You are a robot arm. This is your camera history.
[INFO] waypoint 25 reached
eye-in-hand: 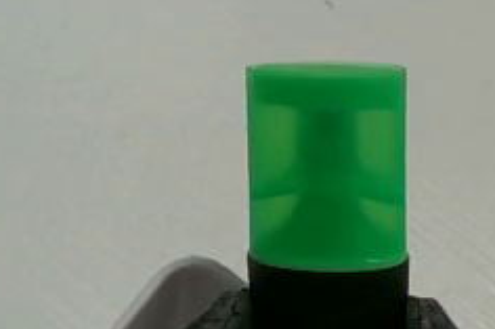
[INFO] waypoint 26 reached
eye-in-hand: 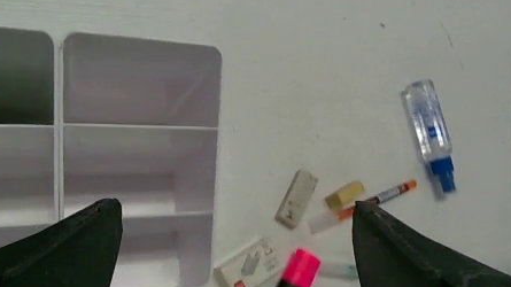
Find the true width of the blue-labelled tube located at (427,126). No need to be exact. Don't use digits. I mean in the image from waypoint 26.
thirty-two millimetres
